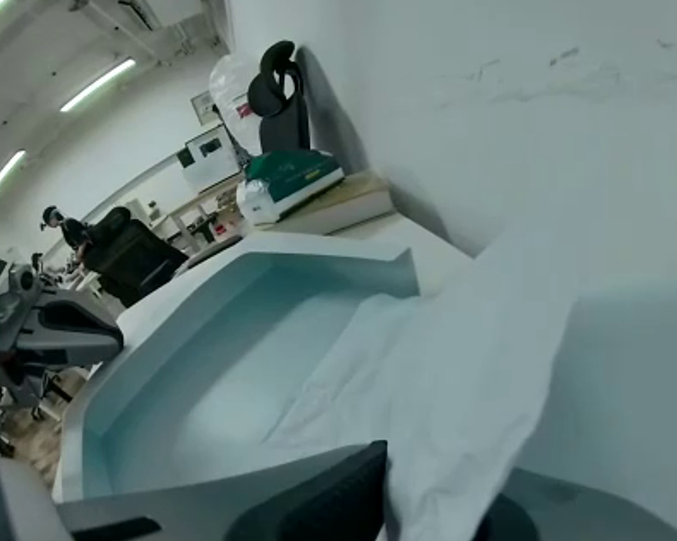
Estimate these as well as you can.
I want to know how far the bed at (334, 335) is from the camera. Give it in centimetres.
No bed in view, so I can't say.
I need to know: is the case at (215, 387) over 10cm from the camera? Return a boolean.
True
